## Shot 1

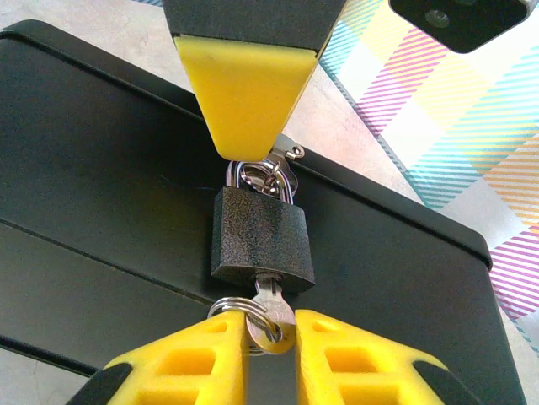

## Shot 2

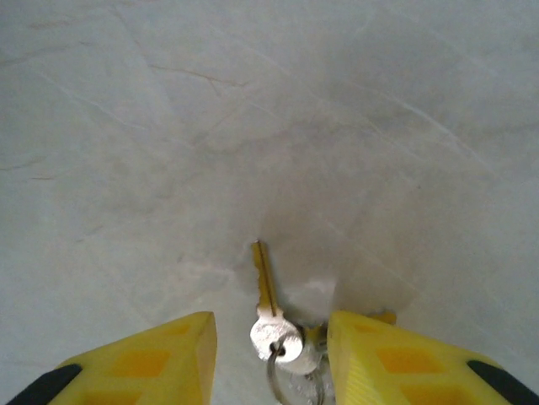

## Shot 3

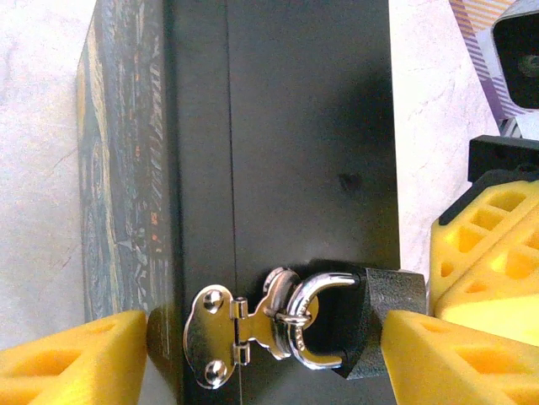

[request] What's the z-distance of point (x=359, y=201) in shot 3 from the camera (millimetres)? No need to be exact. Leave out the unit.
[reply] 109
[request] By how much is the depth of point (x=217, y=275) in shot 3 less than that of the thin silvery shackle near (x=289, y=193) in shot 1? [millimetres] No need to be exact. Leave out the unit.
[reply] 46
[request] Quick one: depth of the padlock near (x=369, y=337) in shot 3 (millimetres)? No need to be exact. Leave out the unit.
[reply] 93
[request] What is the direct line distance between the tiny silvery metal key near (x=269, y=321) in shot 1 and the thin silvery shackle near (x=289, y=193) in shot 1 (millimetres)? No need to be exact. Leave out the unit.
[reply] 50
